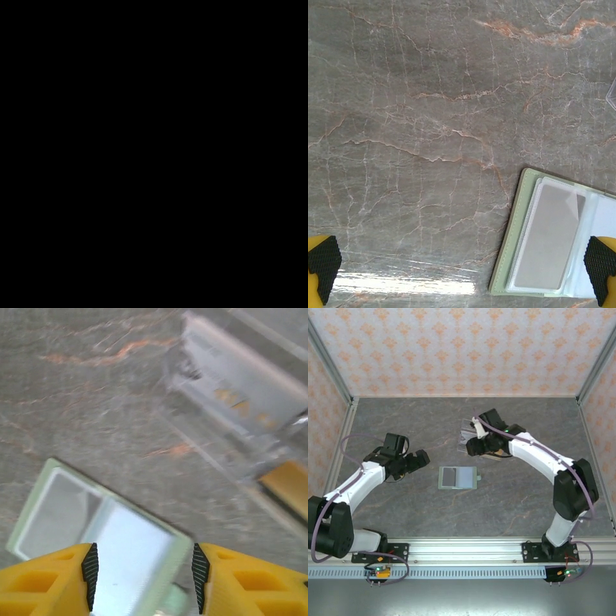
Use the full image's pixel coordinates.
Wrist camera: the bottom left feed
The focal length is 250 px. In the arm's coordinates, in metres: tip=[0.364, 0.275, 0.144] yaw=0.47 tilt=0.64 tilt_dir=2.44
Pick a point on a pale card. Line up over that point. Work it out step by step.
Pale card: at (238, 395)
Where the gripper would land: (186, 518)
Error right in the picture ≈ 0.042 m
Error up in the picture ≈ 0.085 m
Picture right, in the arm's axes = (cos(yaw), sin(yaw)) = (cos(0.47), sin(0.47)) = (0.892, 0.453)
Picture up, in the arm's axes = (-sin(yaw), cos(yaw)) = (-0.453, 0.892)
Move = error right × picture right + error up × picture up = 0.042 × (0.892, 0.453) + 0.085 × (-0.453, 0.892) = (-0.001, 0.095) m
Goal = tip + move = (0.364, 0.275) + (-0.001, 0.095) = (0.363, 0.370) m
Length of the move = √((-0.001)² + 0.095²) = 0.095 m
Lined up already (within 0.02 m)? 0.095 ≥ 0.02, so no
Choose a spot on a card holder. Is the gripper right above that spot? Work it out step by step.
Card holder: at (59, 513)
Where the gripper would land: (186, 518)
Error right in the picture ≈ -0.118 m
Error up in the picture ≈ 0.003 m
Picture right, in the arm's axes = (cos(yaw), sin(yaw)) = (cos(0.47), sin(0.47)) = (0.892, 0.453)
Picture up, in the arm's axes = (-sin(yaw), cos(yaw)) = (-0.453, 0.892)
Move = error right × picture right + error up × picture up = -0.118 × (0.892, 0.453) + 0.003 × (-0.453, 0.892) = (-0.107, -0.051) m
Goal = tip + move = (0.364, 0.275) + (-0.107, -0.051) = (0.257, 0.224) m
Length of the move = √((-0.107)² + (-0.051)²) = 0.119 m
Lined up (within 0.02 m)? 0.119 ≥ 0.02, so no
